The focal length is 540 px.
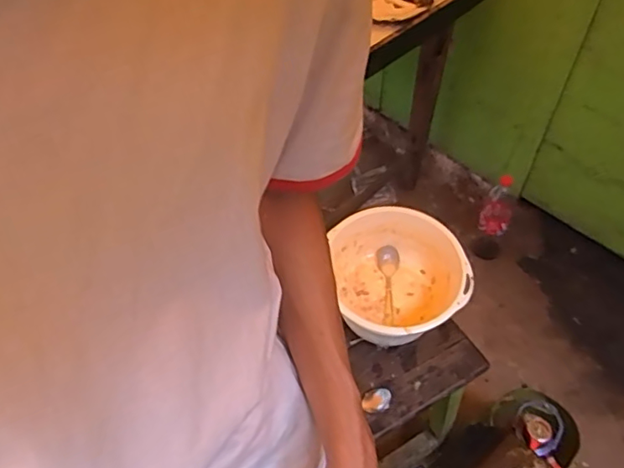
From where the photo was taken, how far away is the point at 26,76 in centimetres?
17.9

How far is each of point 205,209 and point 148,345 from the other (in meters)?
0.089

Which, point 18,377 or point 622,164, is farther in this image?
point 622,164

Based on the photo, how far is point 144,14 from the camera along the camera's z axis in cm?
19.6

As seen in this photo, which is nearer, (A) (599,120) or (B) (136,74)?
(B) (136,74)

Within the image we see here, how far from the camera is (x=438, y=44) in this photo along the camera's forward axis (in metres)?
1.432

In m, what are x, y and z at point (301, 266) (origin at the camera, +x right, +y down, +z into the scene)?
(-0.009, 0.027, 0.449)

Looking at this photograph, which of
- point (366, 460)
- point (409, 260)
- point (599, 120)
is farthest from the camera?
point (599, 120)

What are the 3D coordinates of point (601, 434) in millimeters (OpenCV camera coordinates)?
(751, 519, 1407)

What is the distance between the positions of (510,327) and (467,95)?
68.8 centimetres

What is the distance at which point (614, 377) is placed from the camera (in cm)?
147.2

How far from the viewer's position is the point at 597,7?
125.2 cm

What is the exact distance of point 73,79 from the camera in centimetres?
19.0

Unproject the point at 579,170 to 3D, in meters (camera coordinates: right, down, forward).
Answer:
(0.745, -0.176, 1.509)

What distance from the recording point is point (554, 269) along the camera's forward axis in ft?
5.245

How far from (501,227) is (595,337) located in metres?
0.397

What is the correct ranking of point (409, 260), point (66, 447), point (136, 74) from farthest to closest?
point (409, 260) > point (66, 447) > point (136, 74)

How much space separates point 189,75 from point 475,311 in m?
1.480

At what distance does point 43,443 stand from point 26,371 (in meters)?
0.041

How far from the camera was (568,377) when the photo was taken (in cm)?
148.7

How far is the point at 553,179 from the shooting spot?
5.129ft

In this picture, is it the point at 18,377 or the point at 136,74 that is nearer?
the point at 136,74

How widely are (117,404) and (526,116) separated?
1442 mm
